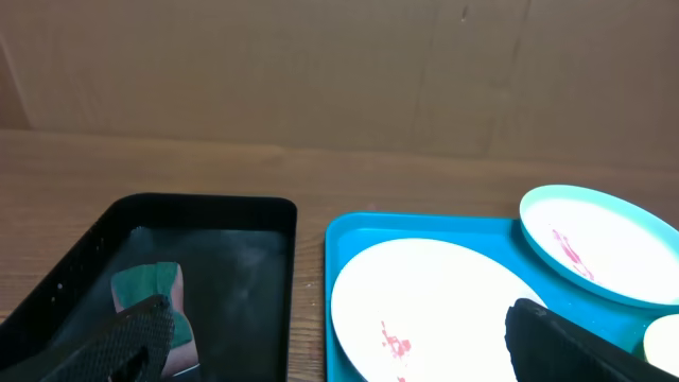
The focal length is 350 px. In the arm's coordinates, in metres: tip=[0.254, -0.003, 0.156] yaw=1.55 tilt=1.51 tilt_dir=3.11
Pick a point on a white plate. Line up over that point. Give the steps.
White plate: at (425, 295)
Spot straight below the gripper: below the picture
Gap right in the picture ≈ 0.096 m
Gap up in the picture ≈ 0.164 m
Picture right, in the arm's axes = (cos(yaw), sin(yaw)) = (cos(1.55), sin(1.55)) = (0.021, 1.000)
Picture up, in the arm's axes = (-sin(yaw), cos(yaw)) = (-1.000, 0.021)
Move = gap right · picture right + gap up · picture up = 0.096 · (0.021, 1.000) + 0.164 · (-1.000, 0.021) = (-0.162, 0.099) m
New position = tip + move = (0.254, -0.003) + (-0.162, 0.099) = (0.092, 0.096) m
Distance to move = √((-0.162)² + 0.099²) = 0.190 m
Already lined up (within 0.02 m)? 0.190 ≥ 0.02, so no
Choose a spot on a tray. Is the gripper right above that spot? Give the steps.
Tray: at (491, 235)
Spot straight below the gripper: below the picture
Gap right in the picture ≈ 0.200 m
Gap up in the picture ≈ 0.271 m
Picture right, in the arm's axes = (cos(yaw), sin(yaw)) = (cos(1.55), sin(1.55)) = (0.021, 1.000)
Picture up, in the arm's axes = (-sin(yaw), cos(yaw)) = (-1.000, 0.021)
Move = gap right · picture right + gap up · picture up = 0.200 · (0.021, 1.000) + 0.271 · (-1.000, 0.021) = (-0.267, 0.206) m
New position = tip + move = (0.254, -0.003) + (-0.267, 0.206) = (-0.013, 0.203) m
Distance to move = √((-0.267)² + 0.206²) = 0.337 m
Lined up (within 0.02 m)? 0.337 ≥ 0.02, so no
